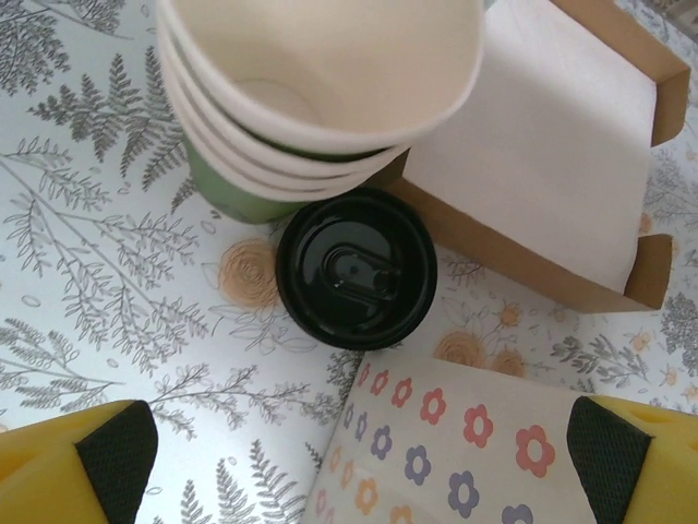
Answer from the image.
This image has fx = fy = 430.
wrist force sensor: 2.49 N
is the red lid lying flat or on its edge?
the lid is black, not red; it's lying flat
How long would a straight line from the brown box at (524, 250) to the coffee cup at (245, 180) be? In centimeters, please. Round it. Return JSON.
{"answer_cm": 18}
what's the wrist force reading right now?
2.49 N
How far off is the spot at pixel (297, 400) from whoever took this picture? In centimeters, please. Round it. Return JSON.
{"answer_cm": 24}
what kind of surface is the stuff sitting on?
light surface with a leaf and flower print
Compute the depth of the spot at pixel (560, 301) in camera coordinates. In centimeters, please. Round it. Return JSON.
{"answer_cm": 32}
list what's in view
stacked paper cups, black lid, cardboard box with white contents, flower-patterned item, yellow and black gripper fingers
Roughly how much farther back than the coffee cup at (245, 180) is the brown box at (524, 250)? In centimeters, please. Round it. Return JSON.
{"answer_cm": 11}
